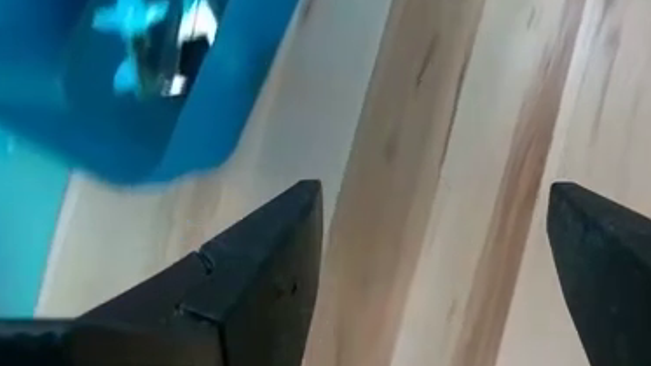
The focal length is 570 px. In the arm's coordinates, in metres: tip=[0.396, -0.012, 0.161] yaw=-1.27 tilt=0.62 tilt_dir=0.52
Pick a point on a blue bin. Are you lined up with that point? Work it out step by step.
Blue bin: at (20, 61)
Spot straight below the gripper: (462, 244)
Gap right in the image ≈ -0.216 m
Gap up in the image ≈ 0.091 m
Image right, in the arm's axes = (cos(yaw), sin(yaw)) = (cos(-1.27), sin(-1.27)) = (0.296, -0.955)
Image up, in the arm's axes = (-sin(yaw), cos(yaw)) = (0.955, 0.296)
Move = gap right * image right + gap up * image up = -0.216 * (0.296, -0.955) + 0.091 * (0.955, 0.296) = (0.023, 0.233) m
Target = tip + move = (0.396, -0.012) + (0.023, 0.233) = (0.419, 0.221) m
Distance to move = sqrt(0.023^2 + 0.233^2) = 0.234 m
Lined up (within 0.02 m)? 0.234 >= 0.02, so no
